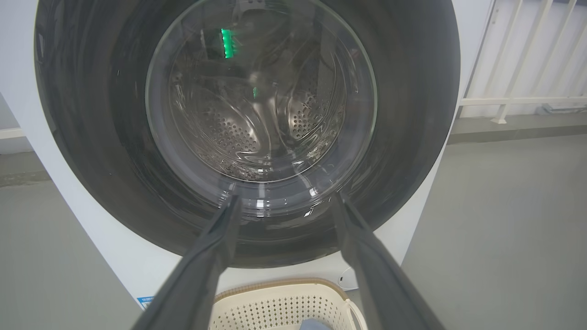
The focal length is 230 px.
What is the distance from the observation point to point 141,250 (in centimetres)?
36.2

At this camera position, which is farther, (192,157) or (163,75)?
(192,157)

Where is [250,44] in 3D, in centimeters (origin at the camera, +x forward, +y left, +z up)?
(27.2, 5.0, 13.9)

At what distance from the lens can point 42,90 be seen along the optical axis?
0.207 meters

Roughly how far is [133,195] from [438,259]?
74.1 cm

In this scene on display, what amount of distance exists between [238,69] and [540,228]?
1022 mm

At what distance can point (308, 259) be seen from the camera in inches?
14.92

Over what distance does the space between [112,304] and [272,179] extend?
0.548 metres

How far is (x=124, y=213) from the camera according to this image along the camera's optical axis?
293 millimetres

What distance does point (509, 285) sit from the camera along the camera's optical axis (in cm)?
53.9

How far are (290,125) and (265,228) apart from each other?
16.7 centimetres

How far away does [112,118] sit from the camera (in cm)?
25.0

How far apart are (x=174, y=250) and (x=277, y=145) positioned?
0.221 meters

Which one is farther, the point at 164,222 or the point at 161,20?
the point at 164,222

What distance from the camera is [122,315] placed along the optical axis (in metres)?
0.513

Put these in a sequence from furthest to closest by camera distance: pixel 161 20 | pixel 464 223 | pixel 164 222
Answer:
pixel 464 223, pixel 164 222, pixel 161 20

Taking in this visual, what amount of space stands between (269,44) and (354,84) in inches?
4.58

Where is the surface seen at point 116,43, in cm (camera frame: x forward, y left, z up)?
(21.5, 17.3, 11.4)

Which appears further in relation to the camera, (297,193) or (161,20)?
(297,193)

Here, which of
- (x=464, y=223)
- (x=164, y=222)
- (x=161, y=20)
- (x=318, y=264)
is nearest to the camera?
(x=161, y=20)

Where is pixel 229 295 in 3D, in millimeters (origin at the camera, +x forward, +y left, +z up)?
(429, 121, -264)

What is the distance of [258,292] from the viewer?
441mm

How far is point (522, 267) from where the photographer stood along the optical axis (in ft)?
1.897
